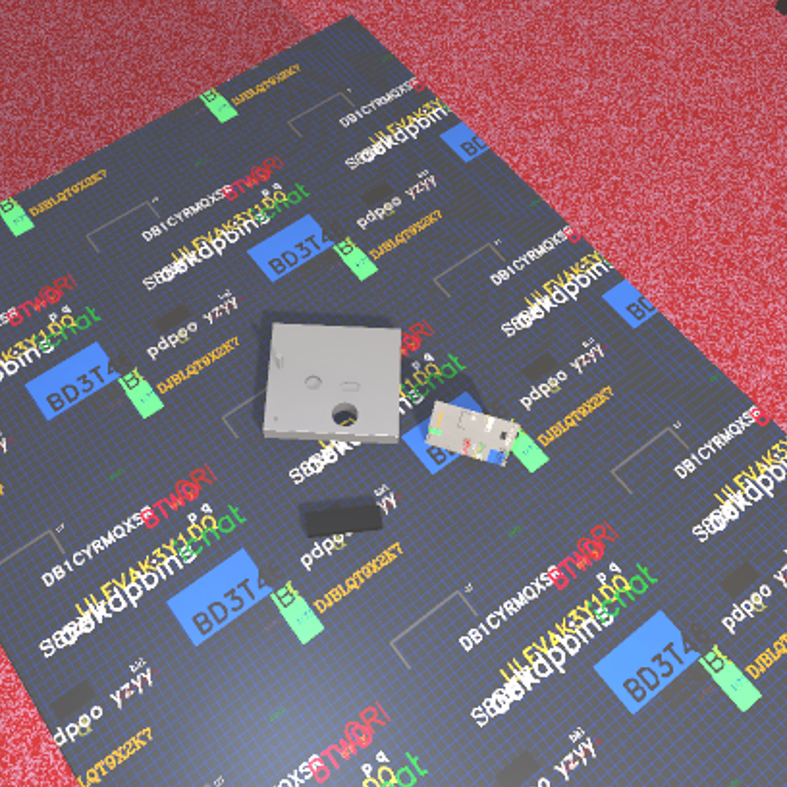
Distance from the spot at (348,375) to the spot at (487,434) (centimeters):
16.6
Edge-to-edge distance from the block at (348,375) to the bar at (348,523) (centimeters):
7.3
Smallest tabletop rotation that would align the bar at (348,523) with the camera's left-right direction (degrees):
9
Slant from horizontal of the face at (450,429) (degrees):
74
